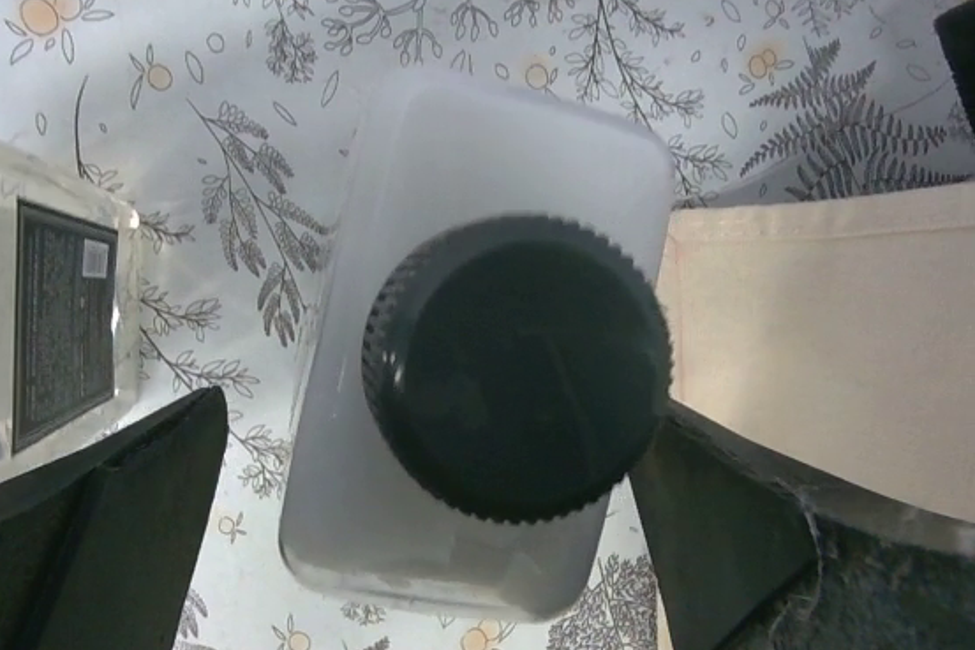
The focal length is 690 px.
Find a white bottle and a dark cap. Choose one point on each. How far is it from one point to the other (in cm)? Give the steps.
White bottle: at (505, 221), depth: about 7.5 cm
Dark cap: at (517, 361), depth: about 7.4 cm
Offset across the image: about 1.5 cm
Depth offset = 7.5 - 7.4 = 0.1 cm
Total distance = sqrt(offset across the image^2 + depth offset^2) = sqrt(1.5^2 + 0.1^2) = 1.5 cm
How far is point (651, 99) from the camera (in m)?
0.268
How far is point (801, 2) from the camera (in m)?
0.277
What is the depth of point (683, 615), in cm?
11.7
